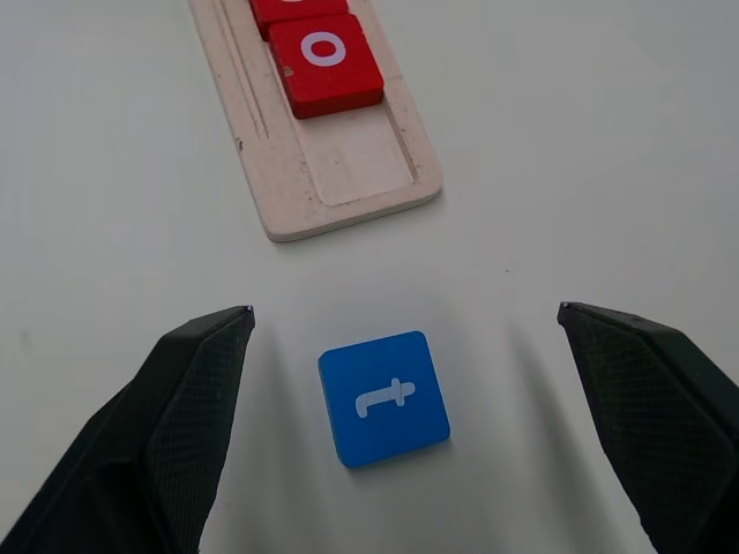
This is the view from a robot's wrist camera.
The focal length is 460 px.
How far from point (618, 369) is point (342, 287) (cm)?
Somewhere around 7.6 centimetres.
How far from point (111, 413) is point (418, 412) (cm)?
Somewhere around 7.6 centimetres.
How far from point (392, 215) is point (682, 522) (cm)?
Somewhere around 10.5 centimetres.
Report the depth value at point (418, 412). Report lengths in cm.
Point (418, 412) sits about 11.8 centimetres away.
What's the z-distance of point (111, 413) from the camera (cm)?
Estimated at 6.2 centimetres.
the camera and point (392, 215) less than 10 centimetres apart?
no
